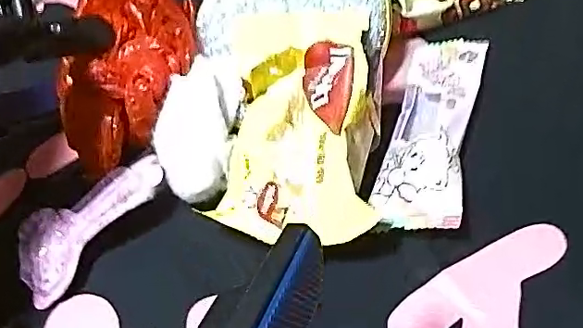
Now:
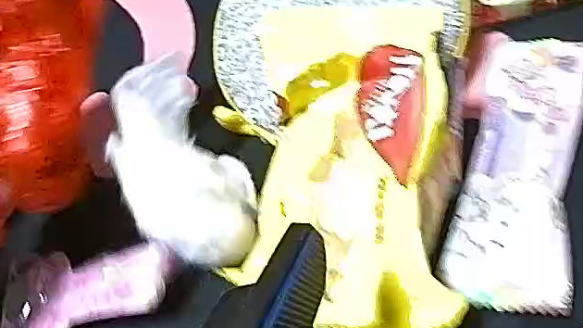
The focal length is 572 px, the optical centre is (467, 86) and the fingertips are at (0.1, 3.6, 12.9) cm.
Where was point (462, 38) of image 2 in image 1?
[384, 37]
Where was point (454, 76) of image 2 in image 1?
[376, 61]
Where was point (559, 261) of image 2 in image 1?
[455, 196]
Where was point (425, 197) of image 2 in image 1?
[352, 143]
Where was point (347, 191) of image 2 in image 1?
[296, 147]
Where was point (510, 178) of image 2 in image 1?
[419, 138]
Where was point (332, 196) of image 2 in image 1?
[284, 151]
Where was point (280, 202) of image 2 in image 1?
[245, 158]
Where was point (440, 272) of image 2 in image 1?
[366, 205]
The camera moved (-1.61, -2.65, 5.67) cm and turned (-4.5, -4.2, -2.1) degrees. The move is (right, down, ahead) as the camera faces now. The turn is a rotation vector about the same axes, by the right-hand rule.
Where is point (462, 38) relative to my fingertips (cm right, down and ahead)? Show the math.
In image 1: (384, 37)
Lens distortion: small
Without the rotation = (384, 37) rotated by (4.5, 4.2, 2.1) degrees = (429, -10)
Parallax in y = -10 − 38 = -48 px
Pixels from centre = -10 − 86 = -96 px
Depth = (focal length × move down − pixels from centre × move ahead) / parallax = (572 × (-2.65) − (-96) × 5.67) / (-48) = (-1515.8 − (-544.32)) / (-48) = -971.48 / (-48) = 20.2 cm
Right of the camera = (x − centre x) × depth / focal length = (462 − 467) × 20.2 / 572 = -0.2 cm
Down from the camera = (y − centre y) × depth / focal length = (38 − 86) × 20.2 / 572 = -1.7 cm
From the fingertips = (right, down, depth) − fingertips = (-0.2, -1.7, 20.2) − (0.1, 3.6, 12.9) = (-0.3, -5.3, 7.3) cm
If I closed now, would that point be between the fingertips? no
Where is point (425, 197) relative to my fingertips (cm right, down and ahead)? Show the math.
In image 1: (352, 143)
Lens distortion: small
Without the rotation = (352, 143) rotated by (4.5, 4.2, 2.1) degrees = (394, 94)
Parallax in y = 94 − 197 = -103 px
Pixels from centre = 94 − 86 = 8 px
Depth = (focal length × move down − pixels from centre × move ahead) / parallax = (572 × (-2.65) − 8 × 5.67) / (-103) = (-1515.8 − 45.36) / (-103) = -1561.16 / (-103) = 15.2 cm
Right of the camera = (x − centre x) × depth / focal length = (425 − 467) × 15.2 / 572 = -1.1 cm
Down from the camera = (y − centre y) × depth / focal length = (197 − 86) × 15.2 / 572 = 2.9 cm
From the fingertips = (right, down, depth) − fingertips = (-1.1, 2.9, 15.2) − (0.1, 3.6, 12.9) = (-1.2, -0.7, 2.3) cm
If I closed now, would that point be between the fingertips? no
